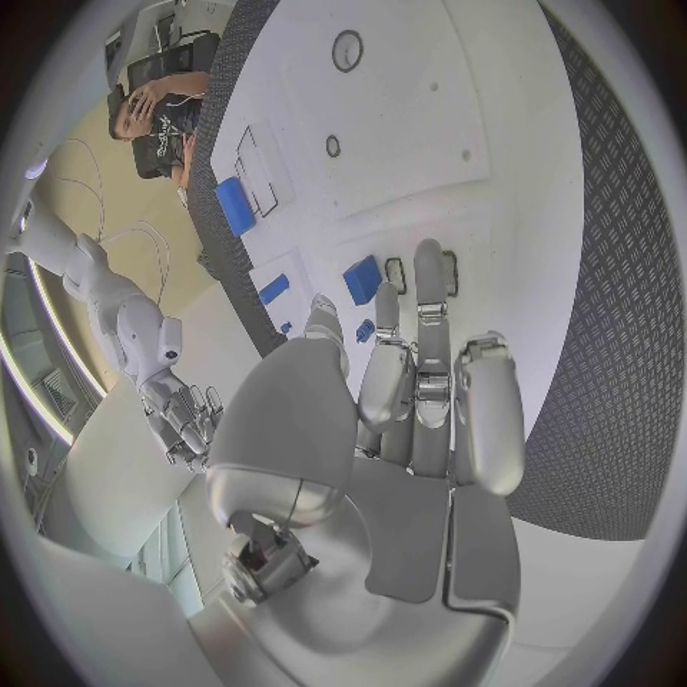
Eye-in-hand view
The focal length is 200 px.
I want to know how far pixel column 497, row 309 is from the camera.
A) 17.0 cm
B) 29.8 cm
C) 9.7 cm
C)

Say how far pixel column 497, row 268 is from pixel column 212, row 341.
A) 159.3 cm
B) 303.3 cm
A)

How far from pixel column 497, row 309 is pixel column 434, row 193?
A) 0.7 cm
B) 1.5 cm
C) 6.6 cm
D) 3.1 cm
C)

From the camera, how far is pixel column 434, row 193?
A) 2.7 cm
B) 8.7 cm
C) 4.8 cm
B)

